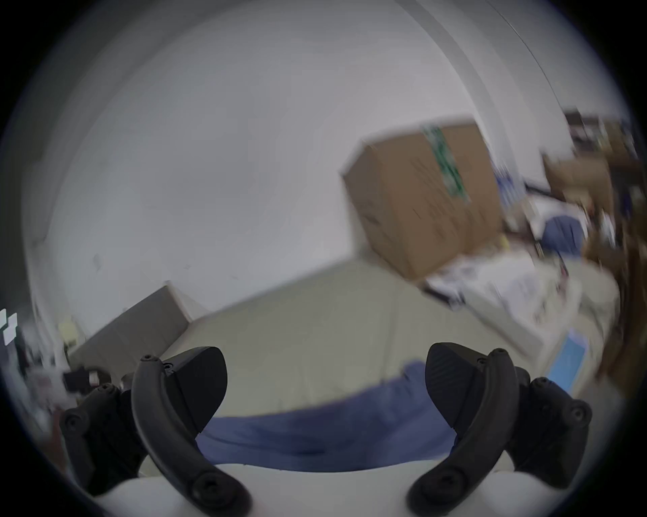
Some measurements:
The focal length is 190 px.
Guess how far the spot at (373, 368) is from the lens. [centimetres] Roughly is fine.

39

Guess how far the spot at (249, 169) is from the lens. [centimetres] Roughly is fine.

107

Guess how far the spot at (326, 203) is from the lens. [centimetres] Roughly is fine.

115

Guess how far the spot at (170, 243) is from the lens. [centimetres] Roughly is fine.

115

